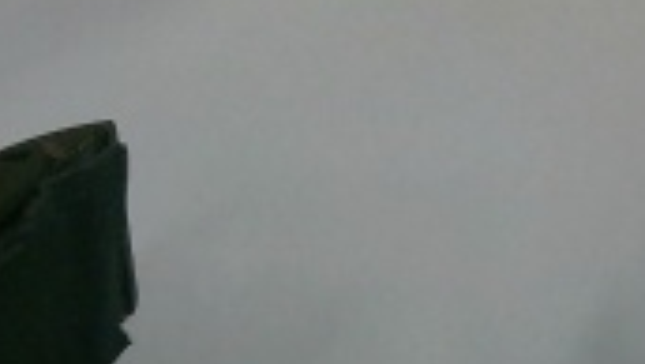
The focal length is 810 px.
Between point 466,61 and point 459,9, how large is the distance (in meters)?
0.022

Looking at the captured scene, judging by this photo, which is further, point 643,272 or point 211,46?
point 211,46

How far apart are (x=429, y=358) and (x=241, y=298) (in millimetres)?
36

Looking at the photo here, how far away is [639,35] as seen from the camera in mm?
222

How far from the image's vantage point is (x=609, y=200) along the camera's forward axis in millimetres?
179

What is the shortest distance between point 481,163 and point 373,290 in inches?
1.74

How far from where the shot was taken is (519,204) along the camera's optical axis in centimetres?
17.6

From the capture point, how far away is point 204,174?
0.567ft

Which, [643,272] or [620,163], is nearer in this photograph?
[643,272]

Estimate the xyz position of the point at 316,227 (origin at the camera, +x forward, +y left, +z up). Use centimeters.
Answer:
(16.6, 0.0, -0.9)

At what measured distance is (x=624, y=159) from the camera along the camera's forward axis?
188mm

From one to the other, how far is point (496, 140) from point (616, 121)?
3.5 cm

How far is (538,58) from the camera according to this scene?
8.24 inches

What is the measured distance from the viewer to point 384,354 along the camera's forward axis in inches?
5.89

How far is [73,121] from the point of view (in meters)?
0.179

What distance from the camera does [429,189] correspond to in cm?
17.6

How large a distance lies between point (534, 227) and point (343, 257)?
0.140 ft

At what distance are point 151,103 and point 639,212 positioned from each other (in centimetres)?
11.2

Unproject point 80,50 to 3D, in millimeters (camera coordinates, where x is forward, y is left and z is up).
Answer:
(193, 54, 30)

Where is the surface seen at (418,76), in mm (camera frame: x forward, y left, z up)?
(200, -24, 26)
